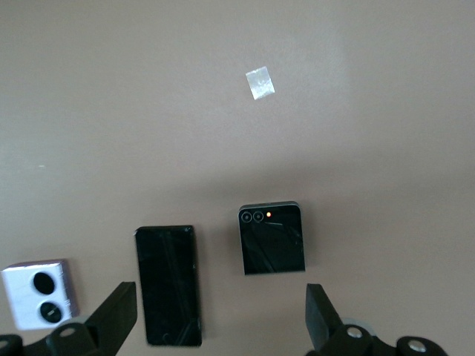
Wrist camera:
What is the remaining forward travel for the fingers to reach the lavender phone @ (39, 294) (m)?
Approx. 0.189 m.
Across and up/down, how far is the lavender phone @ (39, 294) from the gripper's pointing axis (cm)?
The in-plane displacement from the gripper axis to the lavender phone @ (39, 294) amounts to 24.4 cm to the left and 9.9 cm down.
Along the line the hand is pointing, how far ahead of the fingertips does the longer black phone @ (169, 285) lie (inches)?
7.1 in.
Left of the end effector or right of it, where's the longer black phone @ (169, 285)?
Going by the photo, left.
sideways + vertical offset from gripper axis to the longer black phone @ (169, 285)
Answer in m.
Go 0.076 m to the left and 0.082 m down.
